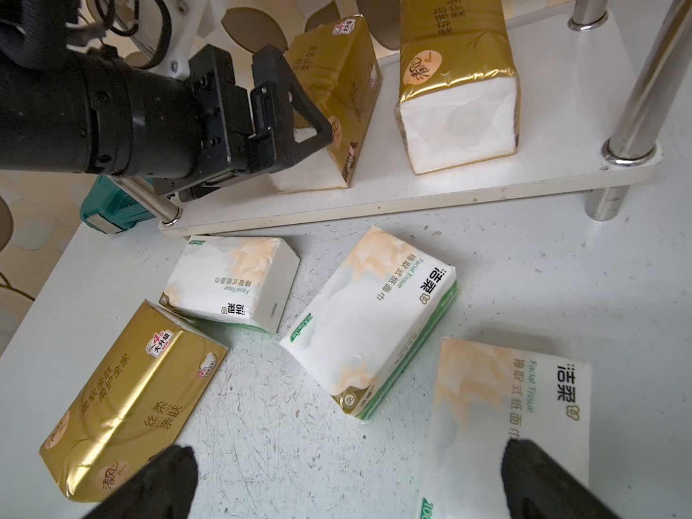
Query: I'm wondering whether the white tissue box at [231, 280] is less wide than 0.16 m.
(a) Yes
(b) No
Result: a
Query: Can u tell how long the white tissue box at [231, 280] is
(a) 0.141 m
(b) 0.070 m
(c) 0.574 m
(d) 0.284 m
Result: a
